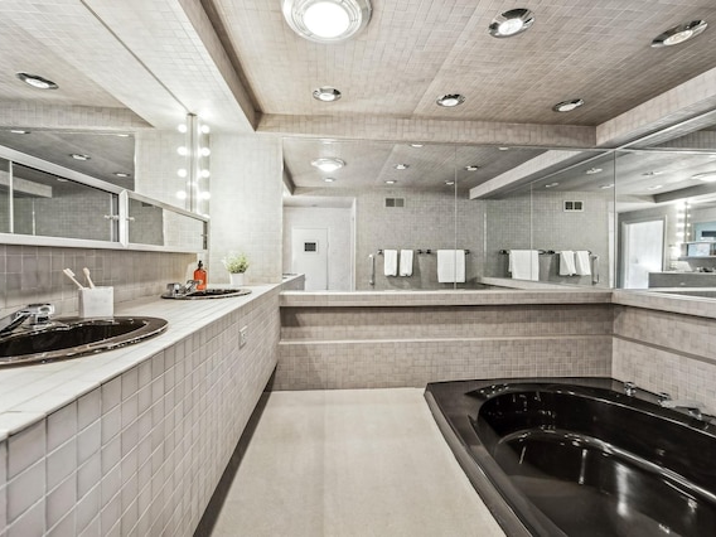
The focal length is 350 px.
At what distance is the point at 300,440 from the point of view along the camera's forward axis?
1.97 meters

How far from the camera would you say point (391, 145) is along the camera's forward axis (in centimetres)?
298

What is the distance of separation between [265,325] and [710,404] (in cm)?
293

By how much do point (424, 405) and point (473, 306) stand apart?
3.19 feet

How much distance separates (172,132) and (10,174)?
1.33m

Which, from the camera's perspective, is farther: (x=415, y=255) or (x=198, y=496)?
(x=415, y=255)

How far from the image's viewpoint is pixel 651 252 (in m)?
3.03

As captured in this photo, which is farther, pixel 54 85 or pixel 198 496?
pixel 54 85

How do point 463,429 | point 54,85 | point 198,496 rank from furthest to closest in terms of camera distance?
point 463,429
point 54,85
point 198,496

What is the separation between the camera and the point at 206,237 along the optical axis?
2814mm

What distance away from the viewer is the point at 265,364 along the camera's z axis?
2188 mm

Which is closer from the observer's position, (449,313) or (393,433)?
(393,433)

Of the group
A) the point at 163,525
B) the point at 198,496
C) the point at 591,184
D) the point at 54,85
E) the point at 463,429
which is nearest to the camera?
the point at 163,525

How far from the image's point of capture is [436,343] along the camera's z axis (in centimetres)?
290

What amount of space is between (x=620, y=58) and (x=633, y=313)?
6.46 ft

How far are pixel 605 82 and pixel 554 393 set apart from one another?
7.18 ft

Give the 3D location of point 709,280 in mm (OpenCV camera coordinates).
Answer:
(2579, 89, 2575)

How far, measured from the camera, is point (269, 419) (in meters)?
2.23

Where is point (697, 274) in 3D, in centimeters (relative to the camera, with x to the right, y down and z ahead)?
(259, 4, 268)

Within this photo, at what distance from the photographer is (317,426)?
84.6 inches

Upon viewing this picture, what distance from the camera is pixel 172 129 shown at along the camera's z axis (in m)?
2.22

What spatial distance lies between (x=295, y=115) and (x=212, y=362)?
7.64 feet

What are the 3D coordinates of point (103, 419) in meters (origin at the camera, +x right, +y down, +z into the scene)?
(-0.45, 0.27, 0.61)
